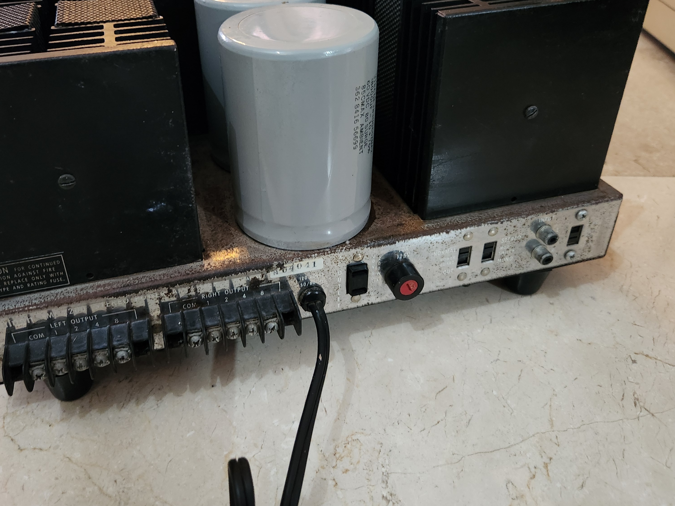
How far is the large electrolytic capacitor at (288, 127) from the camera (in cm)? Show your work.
Edges: (297, 4), (297, 250)
True span ~ 13.0 cm
Span in the image = 250 - 4 = 246 px
Focal length ~ 600 px
Depth = focal length * true span / span in the image = 600 * 13.0 / 246 = 31.7 cm
